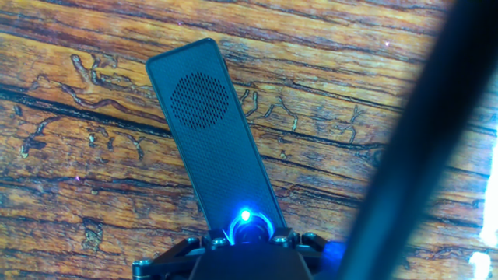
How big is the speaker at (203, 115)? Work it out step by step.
True size ≈ 13.7 cm
Edges: (178, 48), (240, 212)
Apparent size = √((240 - 178)² + (212 - 48)²) = 175 px
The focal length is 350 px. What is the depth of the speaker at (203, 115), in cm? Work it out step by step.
Distance = focal length · true size / apparent size = 350 · 13.7 / 175 = 27.4 cm
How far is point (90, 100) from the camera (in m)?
0.33
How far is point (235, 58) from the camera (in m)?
0.33
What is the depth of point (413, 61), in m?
0.34
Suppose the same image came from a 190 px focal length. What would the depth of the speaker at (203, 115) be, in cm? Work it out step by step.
Distance = focal length · true size / apparent size = 190 · 13.7 / 175 = 14.9 cm
